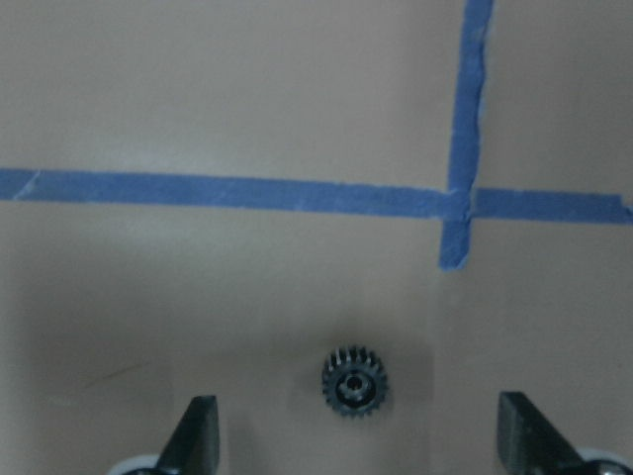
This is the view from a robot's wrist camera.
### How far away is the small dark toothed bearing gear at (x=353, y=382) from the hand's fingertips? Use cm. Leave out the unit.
1

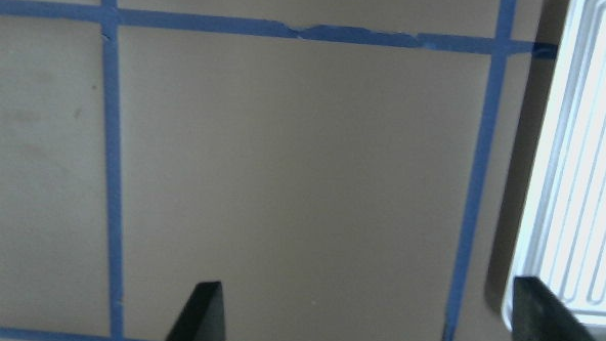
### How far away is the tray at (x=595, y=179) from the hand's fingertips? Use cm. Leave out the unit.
22

